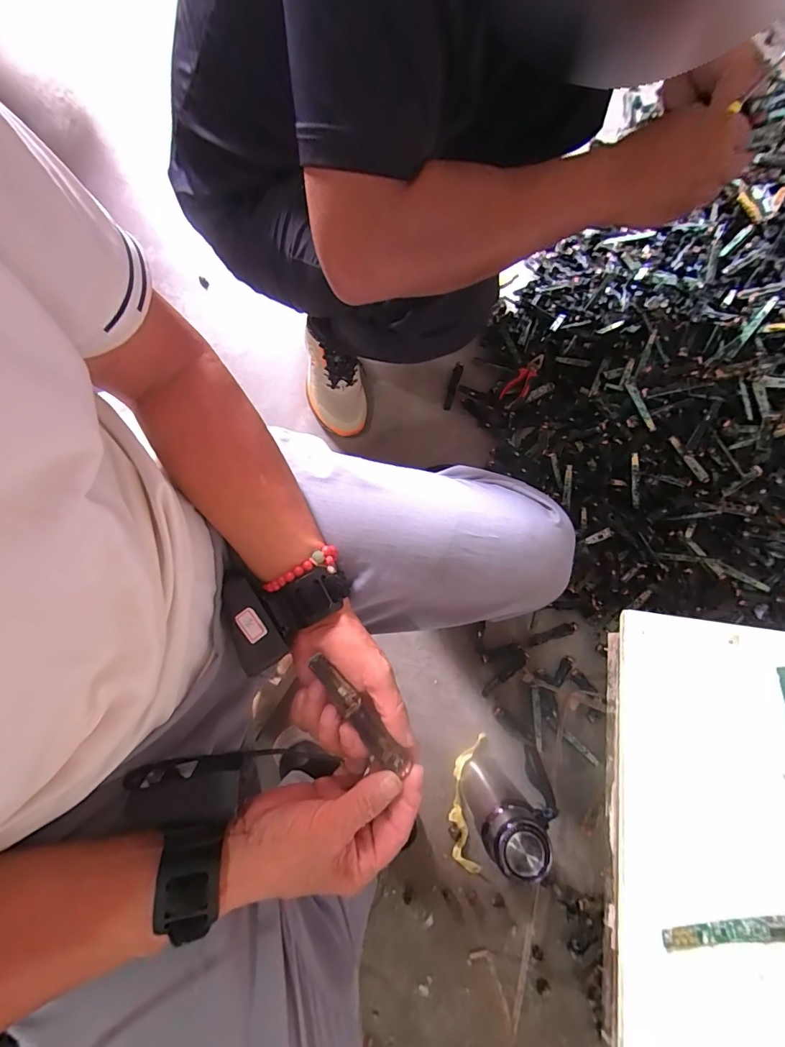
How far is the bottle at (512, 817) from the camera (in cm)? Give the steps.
Edges: (462, 777), (551, 869)
Actual span across the view ≈ 17.9 cm
Span in pixels = sqrt((551 - 462)^2 + (869 - 777)^2) = 128 px
Focal length ≈ 420 px
Depth = focal length * actual span / span in pixels = 420 * 17.9 / 128 = 58.7 cm
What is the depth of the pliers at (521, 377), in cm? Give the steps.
Edges: (540, 356), (502, 400)
Actual span across the view ≈ 11.7 cm
Span in pixels = sqrt((540 - 502)^2 + (400 - 356)^2) = 58 px
Depth = focal length * actual span / span in pixels = 420 * 11.7 / 58 = 84.7 cm
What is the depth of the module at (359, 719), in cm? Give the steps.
Edges: (316, 653), (404, 777)
Actual span across the view ≈ 11.2 cm
Span in pixels = sqrt((404 - 316)^2 + (777 - 653)^2) = 152 px
Depth = focal length * actual span / span in pixels = 420 * 11.2 / 152 = 30.9 cm
